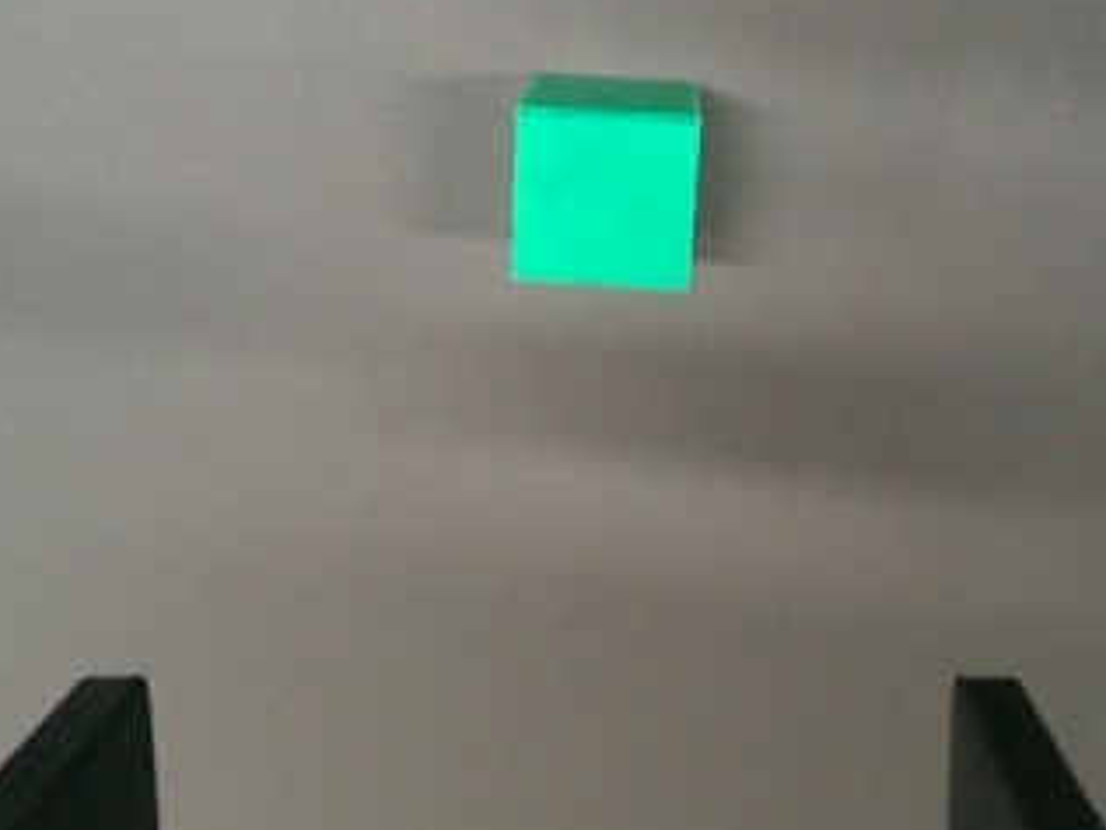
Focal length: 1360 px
[request] Width of the green cube greater than 3.2 inches? (yes/no)
[reply] No.
